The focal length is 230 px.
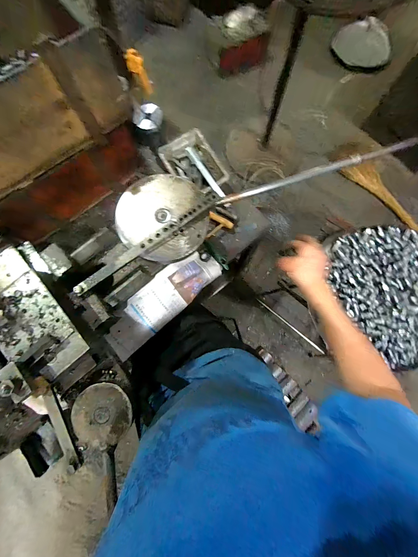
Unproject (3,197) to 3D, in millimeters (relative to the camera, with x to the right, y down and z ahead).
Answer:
(-407, -161, 467)

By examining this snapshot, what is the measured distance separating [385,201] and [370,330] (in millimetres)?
1163

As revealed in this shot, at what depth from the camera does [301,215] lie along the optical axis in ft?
5.085

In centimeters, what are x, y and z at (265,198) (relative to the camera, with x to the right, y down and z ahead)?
(33.5, -46.9, 138.4)

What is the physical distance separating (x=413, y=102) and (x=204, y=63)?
139.7 centimetres

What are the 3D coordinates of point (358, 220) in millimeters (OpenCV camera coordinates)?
(935, -363, 1470)

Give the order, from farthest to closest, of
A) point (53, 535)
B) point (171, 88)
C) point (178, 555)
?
point (171, 88)
point (53, 535)
point (178, 555)

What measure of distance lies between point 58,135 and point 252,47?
177.6 cm

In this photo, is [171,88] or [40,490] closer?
[40,490]

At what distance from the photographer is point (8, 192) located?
459mm

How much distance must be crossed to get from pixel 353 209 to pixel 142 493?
1681 millimetres

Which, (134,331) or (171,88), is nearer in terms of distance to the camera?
(134,331)

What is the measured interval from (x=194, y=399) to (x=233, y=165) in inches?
53.23

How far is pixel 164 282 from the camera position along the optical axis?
1.849 feet

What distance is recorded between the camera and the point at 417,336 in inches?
22.60

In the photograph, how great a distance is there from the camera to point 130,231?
1.592ft

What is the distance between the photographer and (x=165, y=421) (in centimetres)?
37.9

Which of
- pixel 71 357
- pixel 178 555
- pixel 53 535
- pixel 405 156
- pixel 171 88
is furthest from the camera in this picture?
pixel 171 88

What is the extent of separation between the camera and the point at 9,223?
1.694 feet

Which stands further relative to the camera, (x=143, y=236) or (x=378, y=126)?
(x=378, y=126)

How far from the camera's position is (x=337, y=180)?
141.8 centimetres

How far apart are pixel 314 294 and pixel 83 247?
1.547ft

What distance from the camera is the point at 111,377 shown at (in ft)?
1.389
